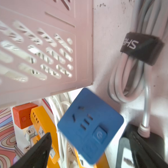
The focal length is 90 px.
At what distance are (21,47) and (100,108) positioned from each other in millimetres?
106

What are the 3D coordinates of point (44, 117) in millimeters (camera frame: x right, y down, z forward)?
(-120, 94, 300)

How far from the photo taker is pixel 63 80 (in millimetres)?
126

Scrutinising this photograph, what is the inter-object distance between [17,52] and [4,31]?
1.6cm

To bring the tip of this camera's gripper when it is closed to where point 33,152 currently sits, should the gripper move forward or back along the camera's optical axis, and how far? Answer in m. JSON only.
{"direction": "back", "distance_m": 0.023}

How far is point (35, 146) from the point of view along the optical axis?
77 millimetres

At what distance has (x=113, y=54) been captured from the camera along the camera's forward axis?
0.476ft

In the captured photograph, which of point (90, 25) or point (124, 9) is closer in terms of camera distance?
point (124, 9)

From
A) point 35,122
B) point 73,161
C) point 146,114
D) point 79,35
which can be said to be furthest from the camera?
point 35,122

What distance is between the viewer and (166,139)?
11.2 cm

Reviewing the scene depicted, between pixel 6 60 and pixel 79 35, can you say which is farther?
pixel 79 35

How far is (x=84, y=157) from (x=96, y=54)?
14.3cm

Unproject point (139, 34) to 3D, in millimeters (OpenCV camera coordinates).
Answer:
(57, -47, 91)

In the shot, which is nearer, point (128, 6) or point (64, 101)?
point (128, 6)

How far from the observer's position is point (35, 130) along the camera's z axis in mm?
393

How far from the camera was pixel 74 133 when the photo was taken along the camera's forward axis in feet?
0.414

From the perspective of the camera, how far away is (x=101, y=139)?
0.118 m

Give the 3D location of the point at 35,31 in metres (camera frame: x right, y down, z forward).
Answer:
(-0.048, -0.049, 0.098)

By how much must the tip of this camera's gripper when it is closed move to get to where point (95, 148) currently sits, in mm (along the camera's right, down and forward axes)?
(7, 25, 22)

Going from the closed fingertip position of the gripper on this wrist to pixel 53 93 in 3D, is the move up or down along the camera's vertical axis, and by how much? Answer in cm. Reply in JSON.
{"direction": "up", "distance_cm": 4.0}

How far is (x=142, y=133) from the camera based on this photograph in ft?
0.363

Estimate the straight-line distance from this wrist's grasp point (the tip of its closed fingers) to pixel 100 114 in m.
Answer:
0.034

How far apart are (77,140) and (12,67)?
104mm

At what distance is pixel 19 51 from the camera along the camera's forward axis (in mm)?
90

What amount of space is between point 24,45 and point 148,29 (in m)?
0.124

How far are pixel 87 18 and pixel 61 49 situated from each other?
73mm

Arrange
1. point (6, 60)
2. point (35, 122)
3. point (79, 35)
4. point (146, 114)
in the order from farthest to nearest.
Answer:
point (35, 122), point (79, 35), point (146, 114), point (6, 60)
